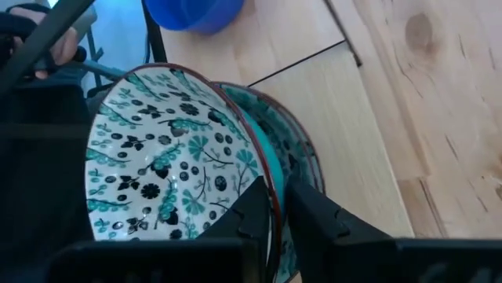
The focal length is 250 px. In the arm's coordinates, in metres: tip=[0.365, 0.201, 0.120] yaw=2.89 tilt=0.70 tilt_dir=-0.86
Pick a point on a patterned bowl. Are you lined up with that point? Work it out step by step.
Patterned bowl: pixel (285, 132)
Where the gripper would land if lowered vertically: (331, 172)
Offset right in the image ≈ -0.001 m
Offset up in the image ≈ 0.023 m
Image right, in the arm's axes = (cos(yaw), sin(yaw)) = (cos(2.89), sin(2.89)) = (-0.969, 0.249)
Image up, in the arm's axes = (-sin(yaw), cos(yaw)) = (-0.249, -0.969)
Move = offset right × image right + offset up × image up = -0.001 × (-0.969, 0.249) + 0.023 × (-0.249, -0.969) = (-0.005, -0.023) m
Goal = tip + move = (0.365, 0.201) + (-0.005, -0.023) = (0.360, 0.178) m
Length of the move = √((-0.005)² + (-0.023)²) = 0.024 m
Lined up (within 0.02 m)? 0.024 ≥ 0.02, so no
